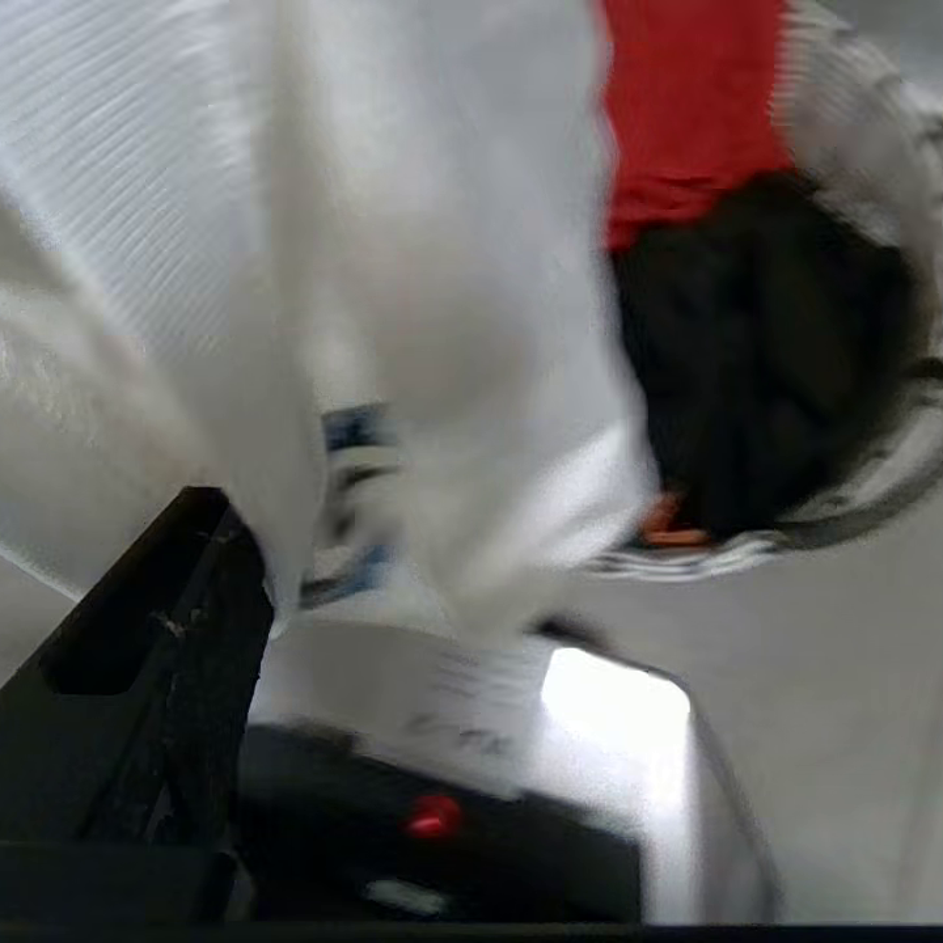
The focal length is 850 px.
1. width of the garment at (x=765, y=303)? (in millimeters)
164
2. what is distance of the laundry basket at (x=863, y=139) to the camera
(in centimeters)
53.4
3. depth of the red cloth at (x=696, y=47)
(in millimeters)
446
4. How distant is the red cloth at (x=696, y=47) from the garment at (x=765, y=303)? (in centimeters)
14.1
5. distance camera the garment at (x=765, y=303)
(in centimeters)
48.2
